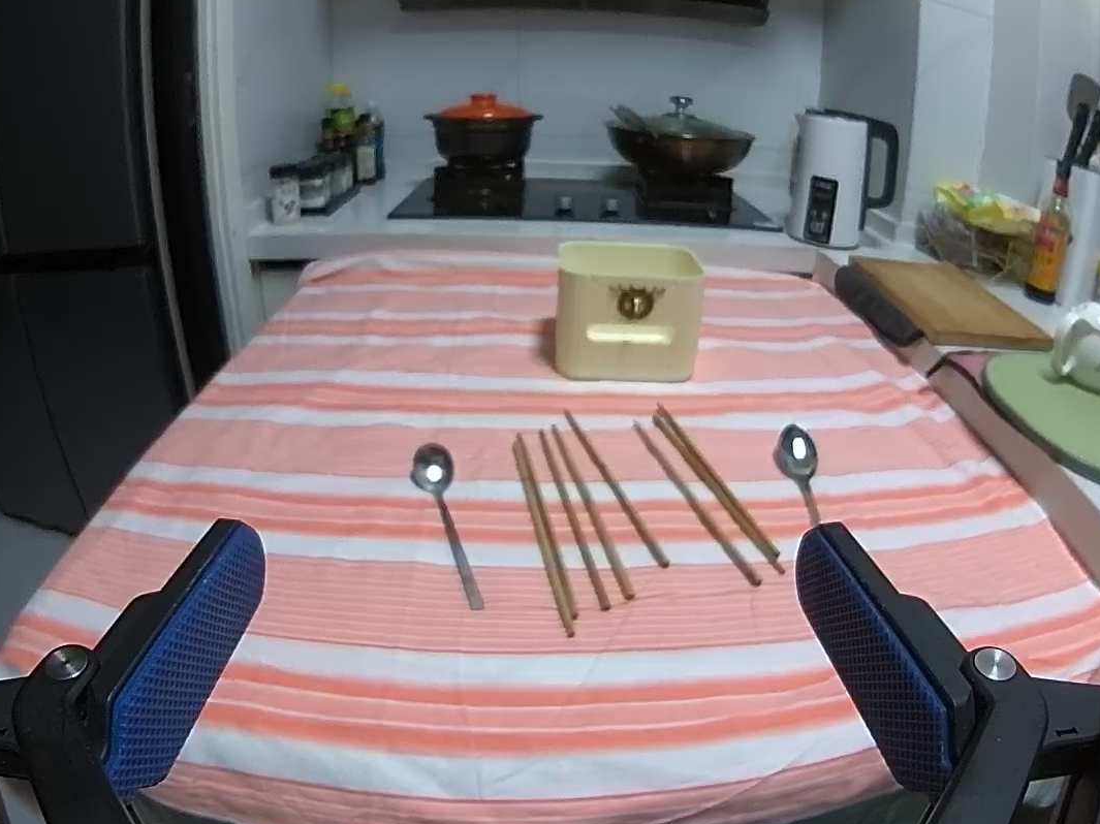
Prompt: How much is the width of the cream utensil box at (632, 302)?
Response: ~157 millimetres

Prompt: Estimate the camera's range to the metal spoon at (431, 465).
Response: ~526 millimetres

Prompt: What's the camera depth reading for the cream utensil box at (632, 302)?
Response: ~671 millimetres

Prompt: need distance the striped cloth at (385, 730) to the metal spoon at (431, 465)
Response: ~249 millimetres

